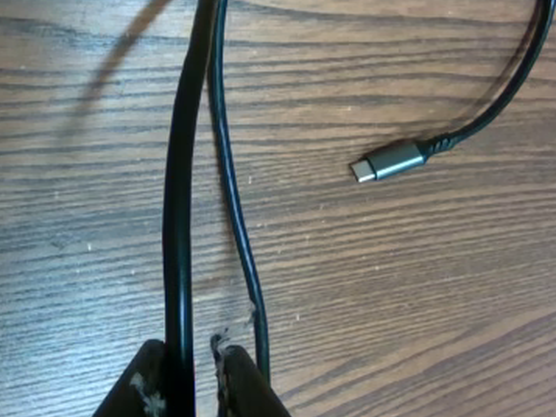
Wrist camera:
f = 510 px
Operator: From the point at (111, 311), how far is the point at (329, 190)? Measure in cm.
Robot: 10.0 cm
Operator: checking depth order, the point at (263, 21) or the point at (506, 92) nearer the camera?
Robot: the point at (263, 21)
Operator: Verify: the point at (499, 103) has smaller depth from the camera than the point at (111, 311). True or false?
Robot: false
